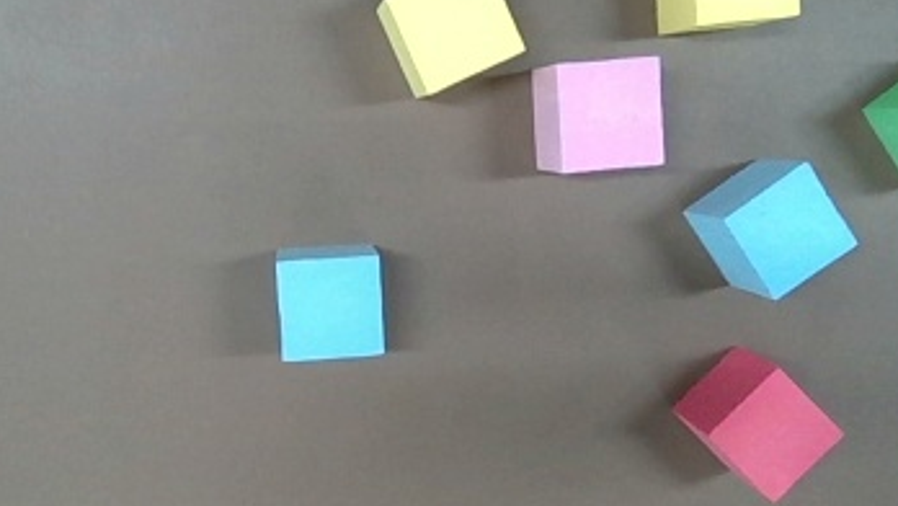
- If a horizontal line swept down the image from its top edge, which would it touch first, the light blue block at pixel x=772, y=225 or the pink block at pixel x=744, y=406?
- The light blue block.
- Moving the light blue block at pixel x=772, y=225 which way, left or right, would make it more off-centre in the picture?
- Right.
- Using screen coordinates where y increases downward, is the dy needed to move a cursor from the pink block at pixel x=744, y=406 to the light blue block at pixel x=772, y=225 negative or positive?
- Negative.
